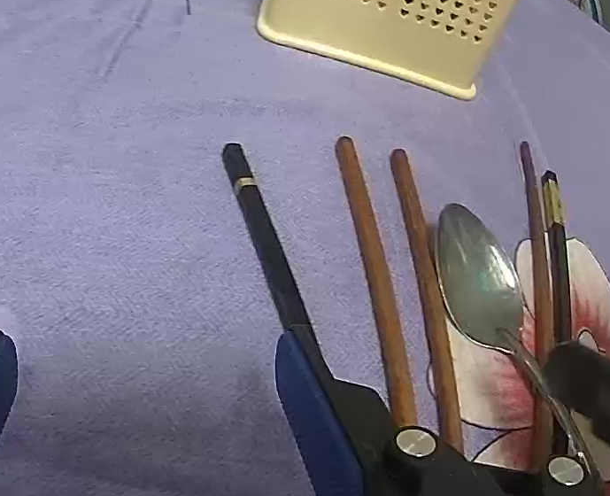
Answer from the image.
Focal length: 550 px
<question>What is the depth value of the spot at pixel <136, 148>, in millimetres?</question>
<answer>Roughly 197 mm.</answer>
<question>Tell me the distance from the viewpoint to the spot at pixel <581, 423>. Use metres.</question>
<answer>About 0.172 m from the camera.</answer>
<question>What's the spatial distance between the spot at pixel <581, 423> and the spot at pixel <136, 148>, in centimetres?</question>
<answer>That's roughly 19.7 cm.</answer>
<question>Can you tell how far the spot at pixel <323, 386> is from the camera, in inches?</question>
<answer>I'd estimate 3.9 in.</answer>
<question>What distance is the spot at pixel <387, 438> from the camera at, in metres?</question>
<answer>Roughly 0.088 m from the viewpoint.</answer>
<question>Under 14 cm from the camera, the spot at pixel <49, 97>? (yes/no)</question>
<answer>No.</answer>
